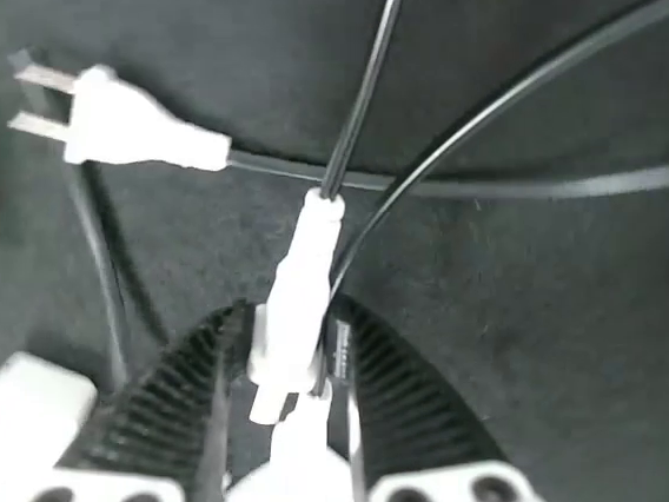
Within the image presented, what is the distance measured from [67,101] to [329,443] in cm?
14.6

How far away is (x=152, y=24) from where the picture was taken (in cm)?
13.4

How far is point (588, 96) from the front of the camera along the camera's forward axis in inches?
5.58

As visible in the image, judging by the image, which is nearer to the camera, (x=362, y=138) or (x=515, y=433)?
(x=362, y=138)

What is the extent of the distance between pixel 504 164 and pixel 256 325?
8.2cm

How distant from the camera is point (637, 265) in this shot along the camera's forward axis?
0.542 feet

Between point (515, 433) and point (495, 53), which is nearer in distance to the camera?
point (495, 53)

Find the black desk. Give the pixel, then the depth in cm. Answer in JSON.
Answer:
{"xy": [563, 321], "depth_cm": 17.5}

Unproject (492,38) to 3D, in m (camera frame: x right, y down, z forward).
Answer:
(0.040, -0.054, 0.135)

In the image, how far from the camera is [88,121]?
14.0 centimetres

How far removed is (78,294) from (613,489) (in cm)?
20.9

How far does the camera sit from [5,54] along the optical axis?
138 mm

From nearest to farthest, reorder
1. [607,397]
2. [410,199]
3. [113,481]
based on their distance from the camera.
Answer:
1. [113,481]
2. [410,199]
3. [607,397]

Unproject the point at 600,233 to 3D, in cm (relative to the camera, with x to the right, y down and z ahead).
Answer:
(7.8, -0.5, 16.1)

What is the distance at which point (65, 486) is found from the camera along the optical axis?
0.076 m

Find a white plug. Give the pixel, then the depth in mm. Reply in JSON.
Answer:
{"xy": [299, 268], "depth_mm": 120}

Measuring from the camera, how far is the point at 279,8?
13.2cm

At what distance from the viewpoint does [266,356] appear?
0.409 ft

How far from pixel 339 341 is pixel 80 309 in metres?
0.103
